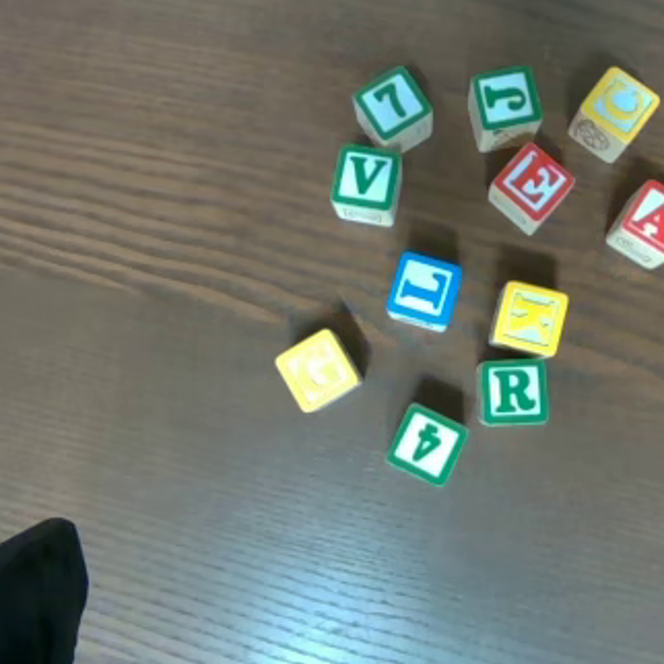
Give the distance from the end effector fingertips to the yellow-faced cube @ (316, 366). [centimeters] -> ~22.7 centimetres
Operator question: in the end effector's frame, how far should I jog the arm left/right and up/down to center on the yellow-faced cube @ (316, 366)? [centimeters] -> 4.0 centimetres to the left; 8.6 centimetres down
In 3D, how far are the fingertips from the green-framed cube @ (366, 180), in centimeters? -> ~25.3 centimetres
